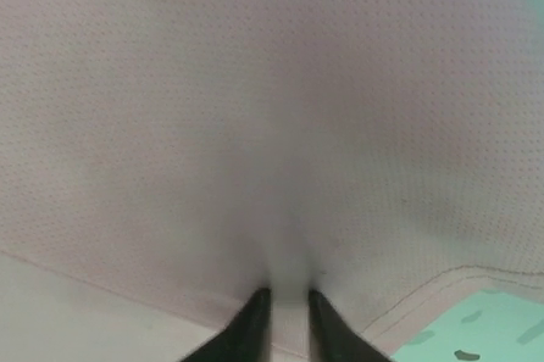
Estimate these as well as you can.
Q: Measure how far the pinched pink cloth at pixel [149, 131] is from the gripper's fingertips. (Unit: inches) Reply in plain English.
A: The gap from the gripper tips to the pinched pink cloth at pixel [149, 131] is around 2.7 inches.
